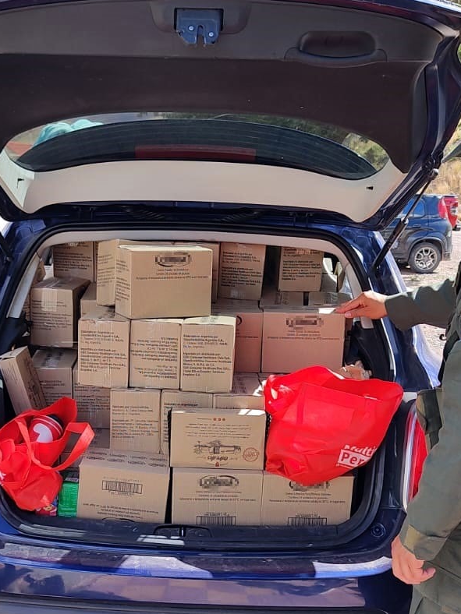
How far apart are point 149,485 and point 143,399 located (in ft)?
1.01

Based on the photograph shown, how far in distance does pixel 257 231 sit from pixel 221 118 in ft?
1.36

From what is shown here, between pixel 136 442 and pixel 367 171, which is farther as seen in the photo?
pixel 367 171

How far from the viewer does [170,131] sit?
2.89 meters

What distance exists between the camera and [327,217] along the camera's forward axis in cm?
301

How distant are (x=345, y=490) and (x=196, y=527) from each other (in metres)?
0.46

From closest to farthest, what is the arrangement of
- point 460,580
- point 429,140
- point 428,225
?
point 460,580
point 429,140
point 428,225

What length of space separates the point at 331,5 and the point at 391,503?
1.34 metres

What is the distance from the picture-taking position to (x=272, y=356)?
9.30 ft

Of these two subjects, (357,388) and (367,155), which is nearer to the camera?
(357,388)

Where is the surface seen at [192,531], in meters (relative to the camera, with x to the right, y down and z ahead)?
(-0.11, 0.66, 2.28)

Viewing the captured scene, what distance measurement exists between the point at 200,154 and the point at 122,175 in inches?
11.5

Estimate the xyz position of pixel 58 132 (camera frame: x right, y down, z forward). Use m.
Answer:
(-0.63, -0.63, 2.91)

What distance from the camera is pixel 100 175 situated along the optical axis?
2912mm

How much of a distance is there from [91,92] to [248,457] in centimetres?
134

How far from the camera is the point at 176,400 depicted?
2.50 metres

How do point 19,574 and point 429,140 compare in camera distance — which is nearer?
point 19,574

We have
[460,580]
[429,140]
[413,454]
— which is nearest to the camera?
[460,580]

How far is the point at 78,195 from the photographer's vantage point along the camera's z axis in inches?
115

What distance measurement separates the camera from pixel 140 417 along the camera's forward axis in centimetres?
250

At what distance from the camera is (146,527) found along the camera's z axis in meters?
2.28

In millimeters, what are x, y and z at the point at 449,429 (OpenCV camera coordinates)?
(476, 271, 1756)

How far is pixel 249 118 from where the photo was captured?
2849 millimetres
